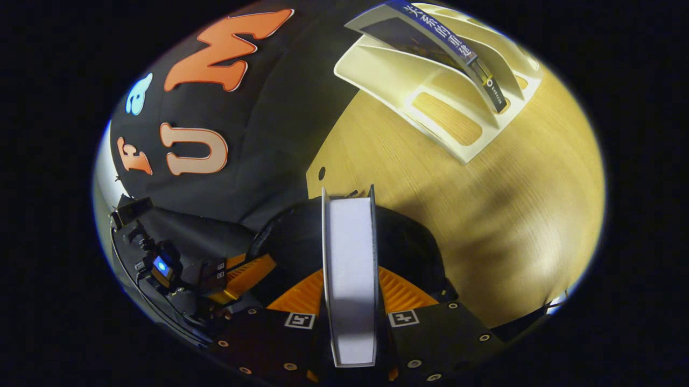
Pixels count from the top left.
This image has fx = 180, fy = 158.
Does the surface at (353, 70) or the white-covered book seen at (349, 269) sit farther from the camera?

The surface at (353, 70)

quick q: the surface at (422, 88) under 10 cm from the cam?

No

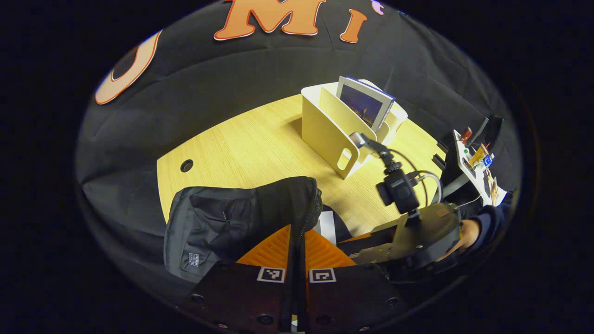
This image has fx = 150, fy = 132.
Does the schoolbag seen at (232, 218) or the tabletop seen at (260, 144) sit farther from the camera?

The tabletop

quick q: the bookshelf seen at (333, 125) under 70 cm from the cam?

Yes

